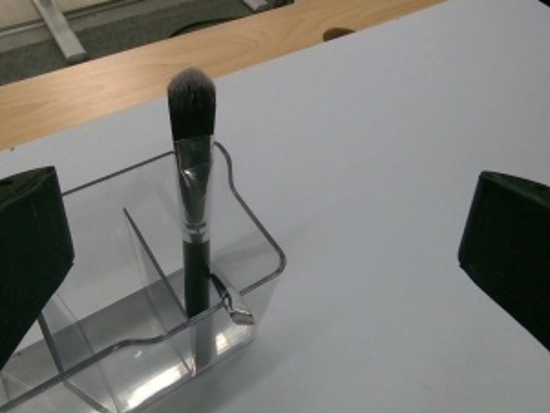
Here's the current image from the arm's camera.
### How much is the width of the metal ferrule at (192, 148)?
Best guess: 1.2 cm.

### What's the physical length of the metal ferrule at (192, 148)?
I make the metal ferrule at (192, 148) about 4.4 cm.

### Tell me which of the black makeup brush at (190, 86) and the organiser sits nearer to the lens.
the organiser

